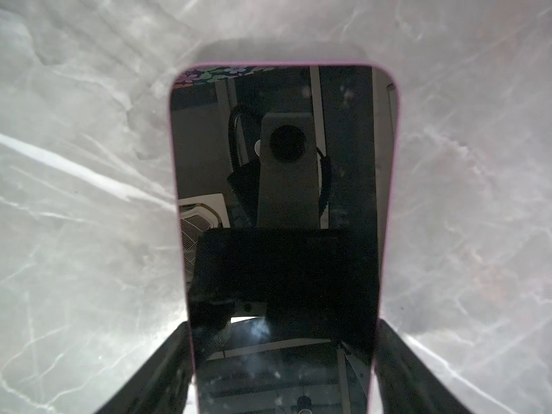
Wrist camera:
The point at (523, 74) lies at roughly 7.5 cm from the camera.
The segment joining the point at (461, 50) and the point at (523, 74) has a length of 2.3 cm.
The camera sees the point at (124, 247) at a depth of 9.1 cm.
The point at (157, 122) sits 8.0 cm from the camera.
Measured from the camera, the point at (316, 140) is 7.7 cm away.
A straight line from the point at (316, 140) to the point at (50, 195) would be 9.9 cm long.
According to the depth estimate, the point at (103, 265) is 9.3 cm from the camera.
